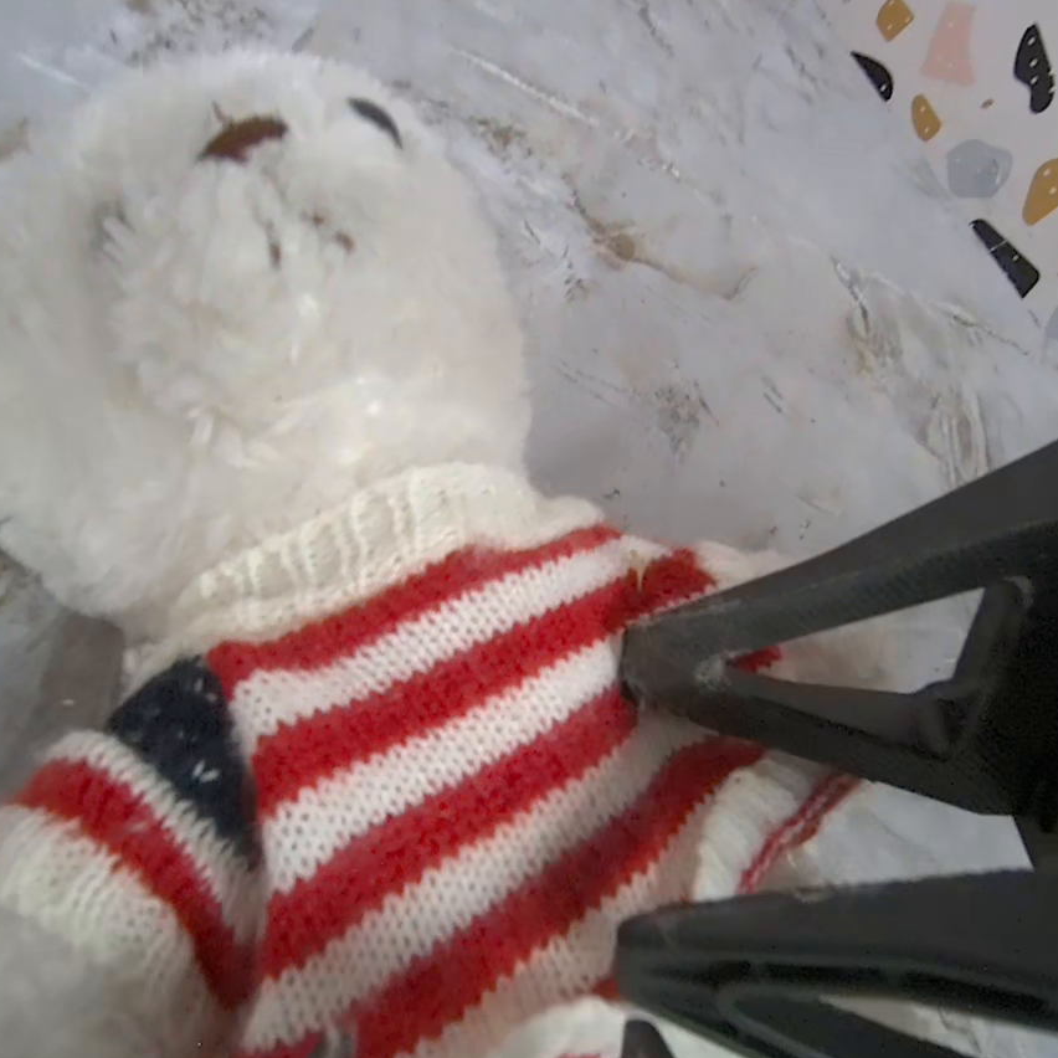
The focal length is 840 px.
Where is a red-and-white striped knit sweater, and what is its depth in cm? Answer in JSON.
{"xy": [364, 827], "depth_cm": 11.9}
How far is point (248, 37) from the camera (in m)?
0.283
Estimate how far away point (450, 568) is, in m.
0.140
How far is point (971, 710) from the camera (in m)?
0.143
